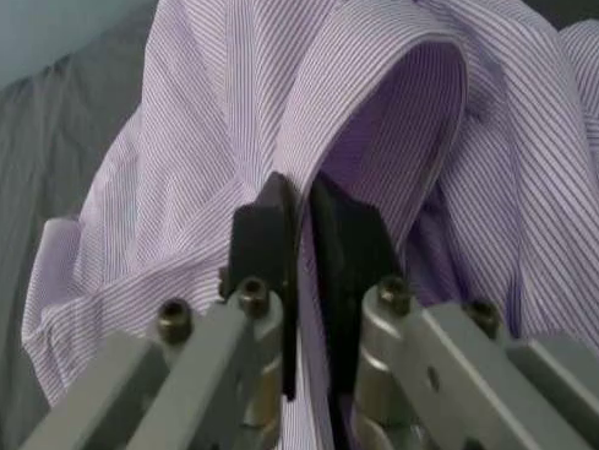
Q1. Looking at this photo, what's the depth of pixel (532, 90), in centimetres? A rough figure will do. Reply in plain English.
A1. Its depth is about 16 cm.

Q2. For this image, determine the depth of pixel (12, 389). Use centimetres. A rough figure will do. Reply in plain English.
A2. That's 36 cm.

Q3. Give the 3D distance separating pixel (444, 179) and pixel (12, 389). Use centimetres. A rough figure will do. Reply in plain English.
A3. About 40 cm apart.

